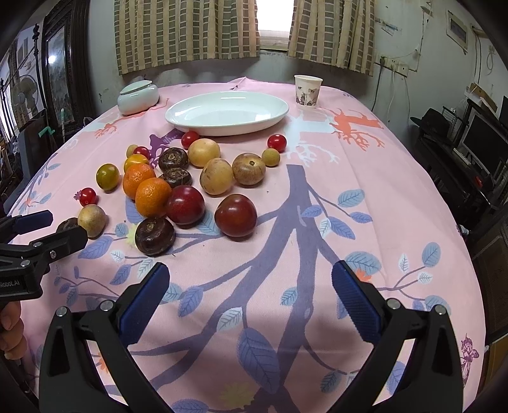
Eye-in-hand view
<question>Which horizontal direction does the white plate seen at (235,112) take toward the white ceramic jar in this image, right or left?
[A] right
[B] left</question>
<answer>B</answer>
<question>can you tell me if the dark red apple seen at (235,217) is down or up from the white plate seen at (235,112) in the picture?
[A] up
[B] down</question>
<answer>B</answer>
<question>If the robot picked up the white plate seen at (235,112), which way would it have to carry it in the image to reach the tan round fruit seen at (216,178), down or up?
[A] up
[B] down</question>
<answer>B</answer>
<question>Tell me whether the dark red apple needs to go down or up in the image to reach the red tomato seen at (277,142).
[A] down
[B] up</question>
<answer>B</answer>
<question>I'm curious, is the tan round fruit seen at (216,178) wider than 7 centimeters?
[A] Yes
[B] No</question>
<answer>B</answer>
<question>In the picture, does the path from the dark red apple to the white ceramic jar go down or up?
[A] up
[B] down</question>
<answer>A</answer>
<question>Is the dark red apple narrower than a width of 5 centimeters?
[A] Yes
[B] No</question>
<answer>A</answer>
